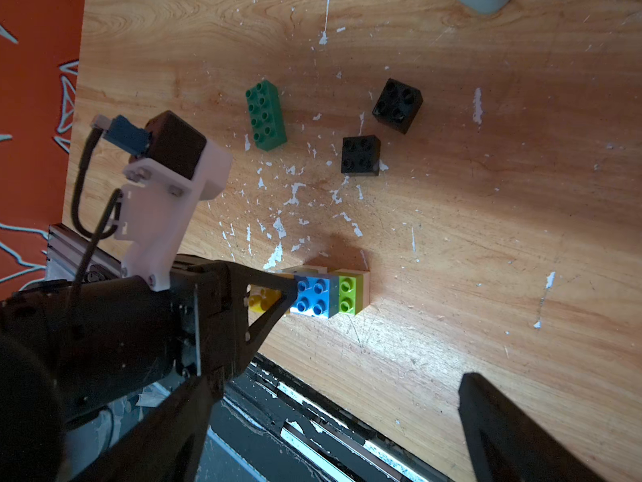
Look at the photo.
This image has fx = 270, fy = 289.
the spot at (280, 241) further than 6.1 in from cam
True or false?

true

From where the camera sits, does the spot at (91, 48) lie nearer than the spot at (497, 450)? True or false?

false

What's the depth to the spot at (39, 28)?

The spot at (39, 28) sits about 21.1 in away.

